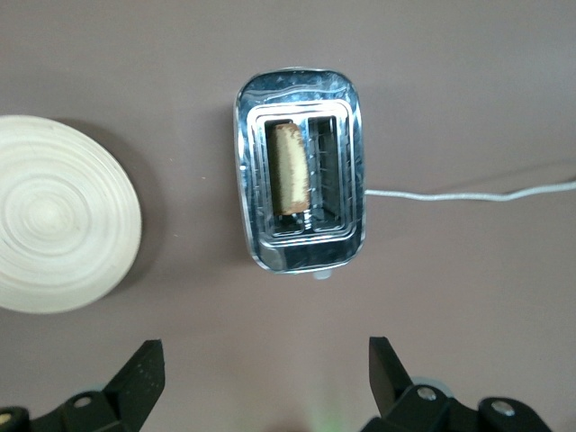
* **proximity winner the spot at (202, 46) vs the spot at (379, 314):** The spot at (202, 46)
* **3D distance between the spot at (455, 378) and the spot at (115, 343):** 0.67m
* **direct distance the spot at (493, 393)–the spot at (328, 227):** 0.61m
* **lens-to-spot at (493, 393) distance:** 0.74m
